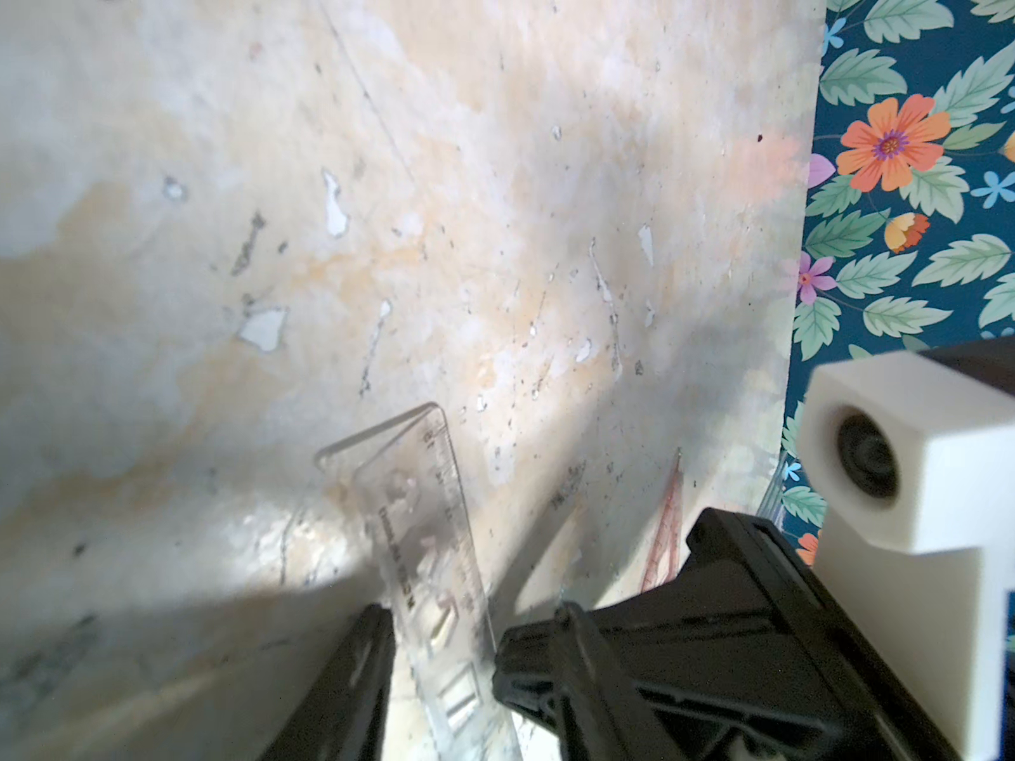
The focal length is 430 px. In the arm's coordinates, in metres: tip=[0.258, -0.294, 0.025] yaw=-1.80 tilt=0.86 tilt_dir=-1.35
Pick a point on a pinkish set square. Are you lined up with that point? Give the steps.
Pinkish set square: pixel (667, 527)
Spot straight below the gripper: (425, 589)
Gap right in the image: about 0.182 m
Gap up in the image: about -0.049 m (measured in the arm's xy plane; from this camera angle, the point appears above the landing spot)
Image right, in the arm's axes = (cos(yaw), sin(yaw)) = (cos(-1.80), sin(-1.80)) = (-0.227, -0.974)
Image up, in the arm's axes = (-sin(yaw), cos(yaw)) = (0.974, -0.227)
Move = gap right * image right + gap up * image up = 0.182 * (-0.227, -0.974) + (-0.049) * (0.974, -0.227) = (-0.089, -0.166) m
New position = tip + move = (0.258, -0.294) + (-0.089, -0.166) = (0.169, -0.460) m
Distance to move = sqrt((-0.089)^2 + (-0.166)^2) = 0.188 m
Lined up (within 0.02 m)? 0.188 >= 0.02, so no
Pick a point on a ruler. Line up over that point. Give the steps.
Ruler: pixel (417, 501)
Spot straight below the gripper: (425, 589)
Gap right in the image: about -0.003 m
Gap up in the image: about 0.023 m
Image right, in the arm's axes = (cos(yaw), sin(yaw)) = (cos(-1.80), sin(-1.80)) = (-0.227, -0.974)
Image up, in the arm's axes = (-sin(yaw), cos(yaw)) = (0.974, -0.227)
Move = gap right * image right + gap up * image up = -0.003 * (-0.227, -0.974) + 0.023 * (0.974, -0.227) = (0.023, -0.002) m
New position = tip + move = (0.258, -0.294) + (0.023, -0.002) = (0.281, -0.296) m
Distance to move = sqrt(0.023^2 + (-0.002)^2) = 0.023 m
Lined up already (within 0.02 m)? 0.023 >= 0.02, so no
